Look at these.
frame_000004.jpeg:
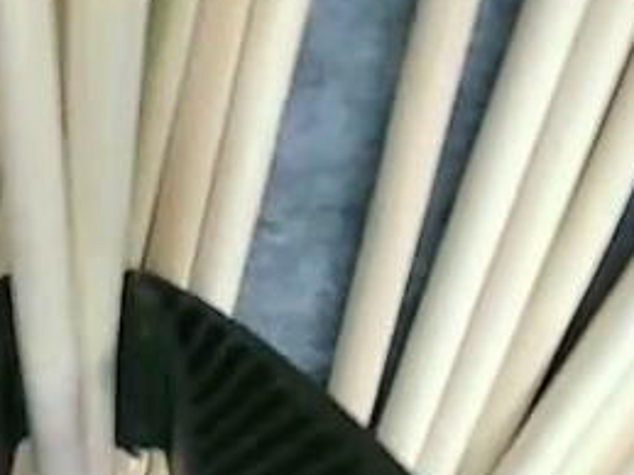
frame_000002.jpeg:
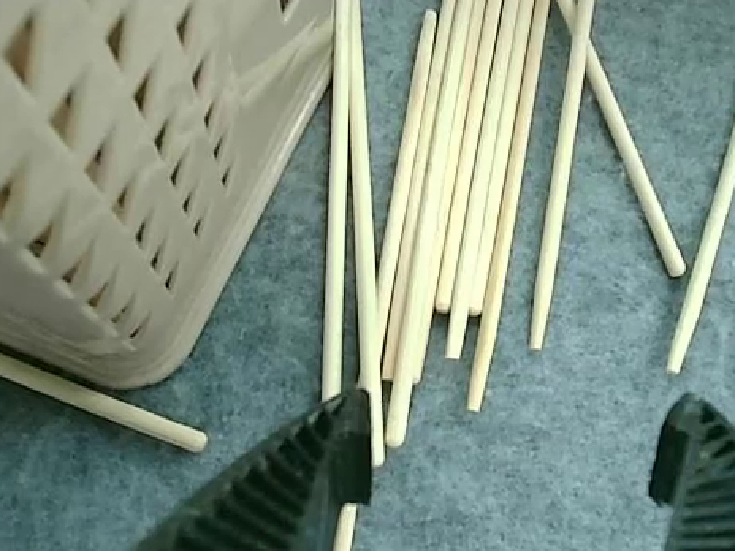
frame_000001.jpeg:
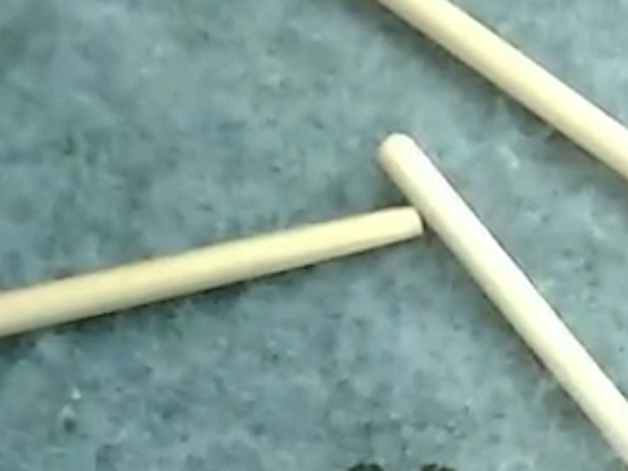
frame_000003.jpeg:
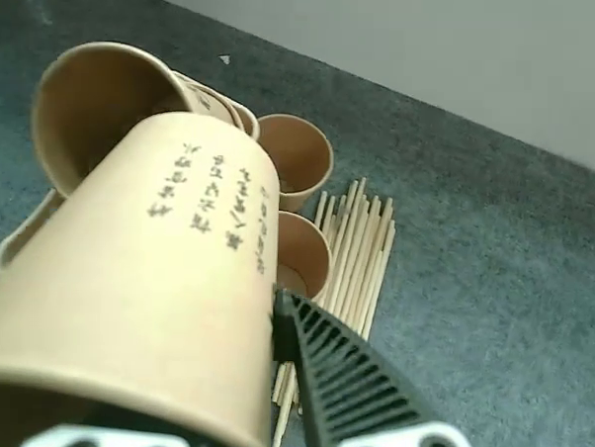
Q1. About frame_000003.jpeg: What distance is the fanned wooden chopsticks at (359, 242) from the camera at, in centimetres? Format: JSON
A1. {"estimate_cm": 41.6}

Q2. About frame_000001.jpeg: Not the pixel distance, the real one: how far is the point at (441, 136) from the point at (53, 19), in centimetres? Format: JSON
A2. {"estimate_cm": 5.5}

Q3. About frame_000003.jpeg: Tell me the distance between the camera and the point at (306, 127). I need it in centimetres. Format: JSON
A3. {"estimate_cm": 36.1}

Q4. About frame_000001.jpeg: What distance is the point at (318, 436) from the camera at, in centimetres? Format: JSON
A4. {"estimate_cm": 13.1}

